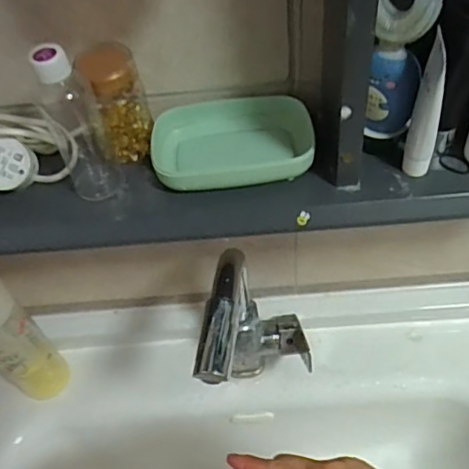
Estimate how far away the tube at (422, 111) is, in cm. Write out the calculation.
Edges: (441, 28), (405, 173)
True size ~ 10.5 cm
Apparent size = sqrt((441 - 405)**2 + (173 - 28)**2) = 149 px
Focal length ~ 540 px
Depth = focal length * true size / apparent size = 540 * 10.5 / 149 = 38.1 cm
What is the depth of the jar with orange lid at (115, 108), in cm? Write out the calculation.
Edges: (93, 44), (144, 157)
True size ~ 9.6 cm
Apparent size = sqrt((144 - 93)**2 + (157 - 44)**2) = 124 px
Depth = focal length * true size / apparent size = 540 * 9.6 / 124 = 41.8 cm
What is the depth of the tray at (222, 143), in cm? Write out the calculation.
Edges: (150, 152), (315, 135)
True size ~ 13.4 cm
Apparent size = sqrt((315 - 150)**2 + (152 - 135)**2) = 166 px
Depth = focal length * true size / apparent size = 540 * 13.4 / 166 = 43.6 cm
